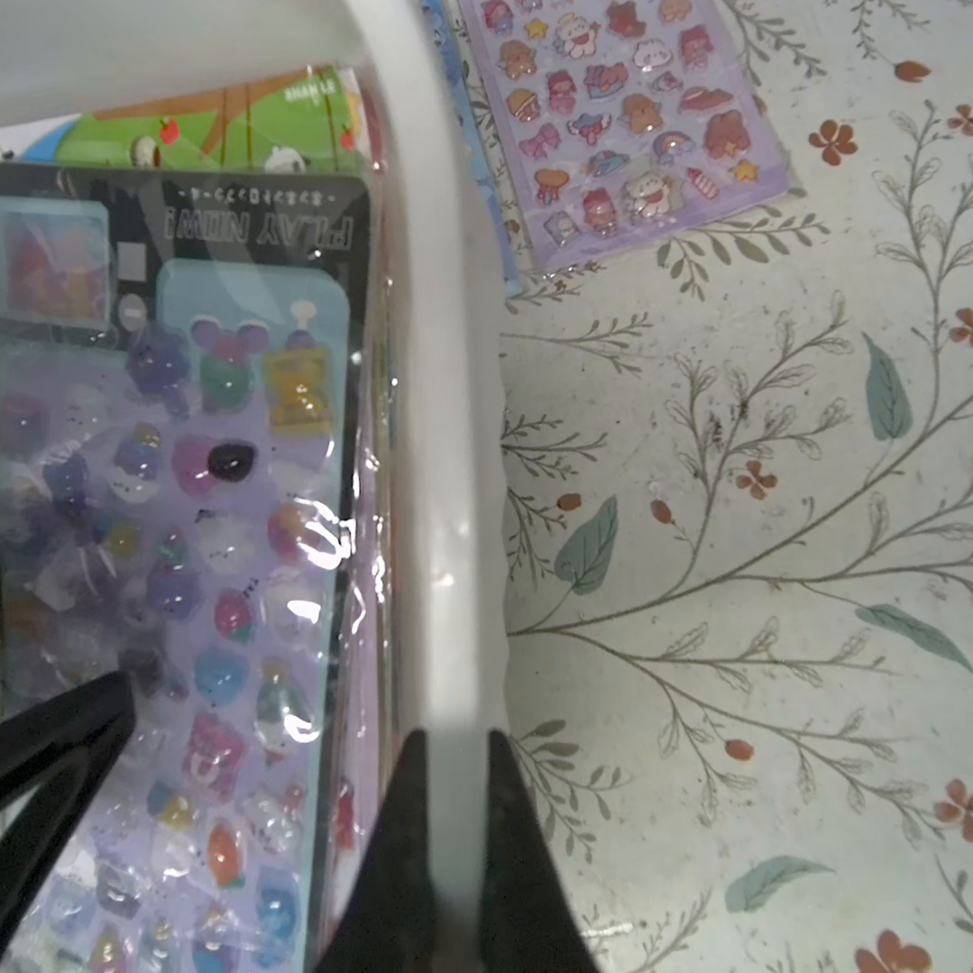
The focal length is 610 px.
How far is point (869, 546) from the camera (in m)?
0.197
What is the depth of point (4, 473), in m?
0.128
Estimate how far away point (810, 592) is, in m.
0.197
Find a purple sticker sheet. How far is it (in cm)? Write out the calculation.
Location: (632, 125)
Opposite edges: (488, 83), (714, 12)
Apparent size = √((714 − 488)² + (83 − 12)²) = 237 px
Actual size ≈ 9.5 cm
Distance = focal length × actual size / apparent size = 610 × 9.5 / 237 = 24.5 cm
